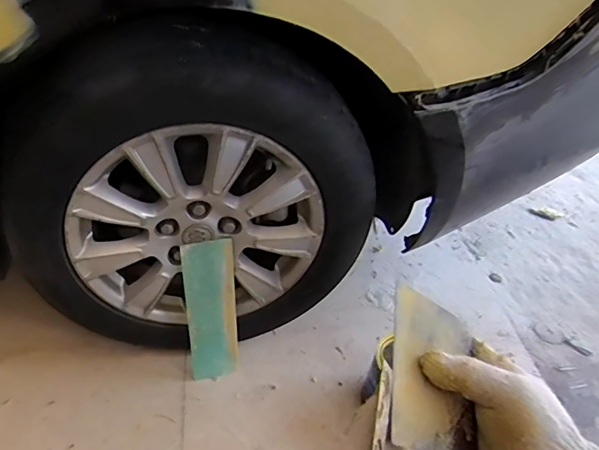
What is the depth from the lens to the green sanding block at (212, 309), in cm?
95.7
